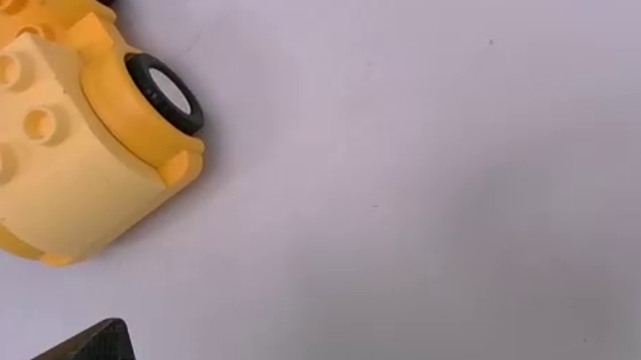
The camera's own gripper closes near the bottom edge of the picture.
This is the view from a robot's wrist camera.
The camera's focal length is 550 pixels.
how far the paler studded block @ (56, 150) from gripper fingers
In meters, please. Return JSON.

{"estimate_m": 0.09}

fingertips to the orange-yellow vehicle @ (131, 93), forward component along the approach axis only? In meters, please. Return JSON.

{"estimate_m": 0.06}

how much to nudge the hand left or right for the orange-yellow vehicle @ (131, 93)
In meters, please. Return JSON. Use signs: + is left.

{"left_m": 0.07}

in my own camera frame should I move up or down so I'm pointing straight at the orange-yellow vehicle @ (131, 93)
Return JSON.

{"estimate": "up"}

